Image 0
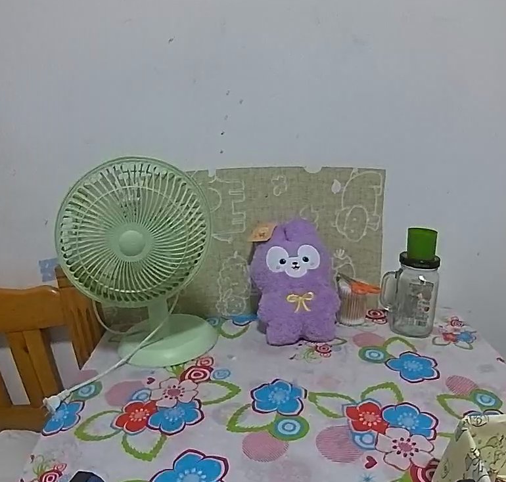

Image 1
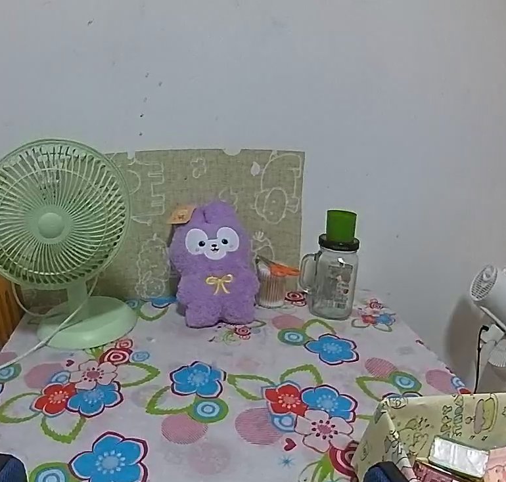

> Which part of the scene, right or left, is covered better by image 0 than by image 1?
left
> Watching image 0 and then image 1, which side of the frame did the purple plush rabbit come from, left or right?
right
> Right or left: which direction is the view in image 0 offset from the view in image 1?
left
